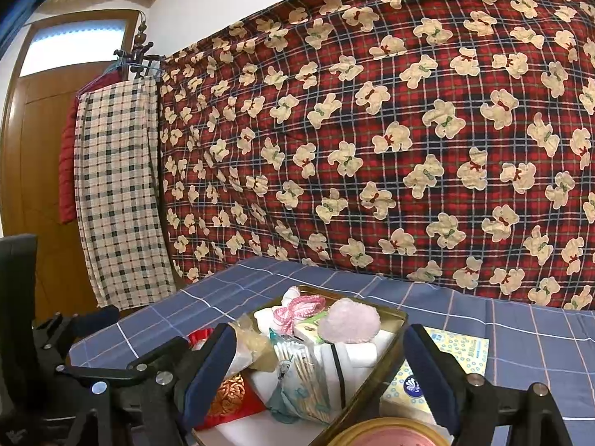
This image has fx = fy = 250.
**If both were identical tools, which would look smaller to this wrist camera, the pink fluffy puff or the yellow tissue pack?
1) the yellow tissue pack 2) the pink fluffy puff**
2

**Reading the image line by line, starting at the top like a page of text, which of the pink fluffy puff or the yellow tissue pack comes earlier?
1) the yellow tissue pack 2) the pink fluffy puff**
2

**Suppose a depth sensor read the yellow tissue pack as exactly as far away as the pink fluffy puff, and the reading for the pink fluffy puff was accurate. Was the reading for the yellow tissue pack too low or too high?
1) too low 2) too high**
2

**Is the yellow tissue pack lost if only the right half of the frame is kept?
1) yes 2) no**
2

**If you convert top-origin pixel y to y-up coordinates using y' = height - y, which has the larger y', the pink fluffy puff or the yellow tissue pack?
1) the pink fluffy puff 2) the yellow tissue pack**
1

